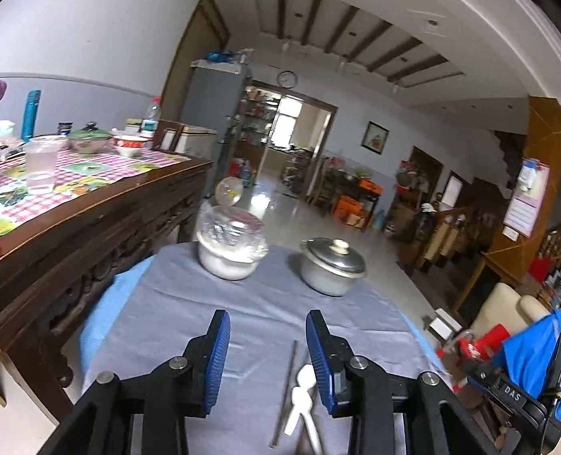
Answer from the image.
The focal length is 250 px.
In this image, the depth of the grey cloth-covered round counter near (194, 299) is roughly 0.49 metres.
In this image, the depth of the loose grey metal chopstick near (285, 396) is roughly 0.34 metres.
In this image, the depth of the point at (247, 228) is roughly 0.58 metres.
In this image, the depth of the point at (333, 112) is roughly 4.45 metres.
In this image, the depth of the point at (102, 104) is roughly 1.26 metres.
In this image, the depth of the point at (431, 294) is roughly 2.51 metres.
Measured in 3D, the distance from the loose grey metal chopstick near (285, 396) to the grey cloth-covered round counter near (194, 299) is 0.28 metres.
